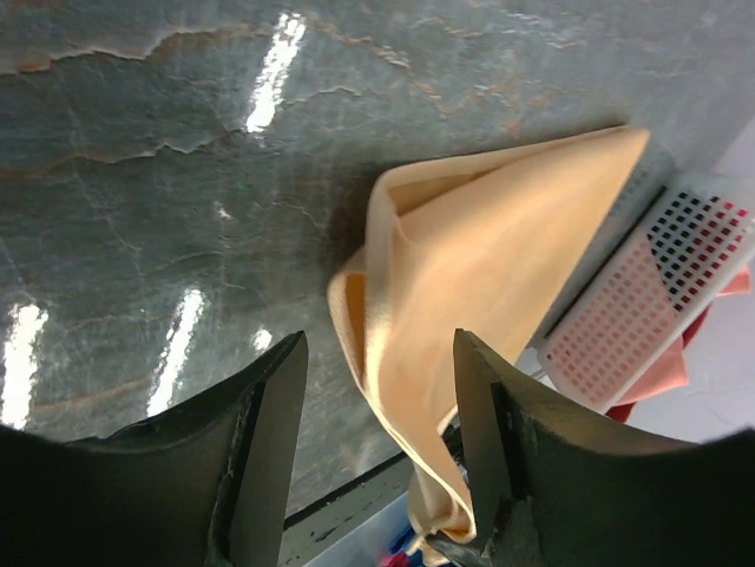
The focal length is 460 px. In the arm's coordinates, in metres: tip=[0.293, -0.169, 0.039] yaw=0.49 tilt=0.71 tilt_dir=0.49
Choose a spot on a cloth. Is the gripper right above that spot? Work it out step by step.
Cloth: at (476, 239)
Spot straight below the gripper: (364, 329)
Gap right in the picture ≈ 0.069 m
Gap up in the picture ≈ -0.011 m, after correcting for the viewing angle (in raw pixels, the point is above the landing spot)
Picture right, in the arm's axes = (cos(yaw), sin(yaw)) = (cos(0.49), sin(0.49)) = (0.882, 0.471)
Picture up, in the arm's axes = (-sin(yaw), cos(yaw)) = (-0.471, 0.882)
Move = gap right × picture right + gap up × picture up = 0.069 × (0.882, 0.471) + (-0.011) × (-0.471, 0.882) = (0.066, 0.023) m
Goal = tip + move = (0.293, -0.169) + (0.066, 0.023) = (0.359, -0.146) m
Distance to move = √(0.066² + 0.023²) = 0.070 m
Lined up (within 0.02 m)? 0.070 ≥ 0.02, so no
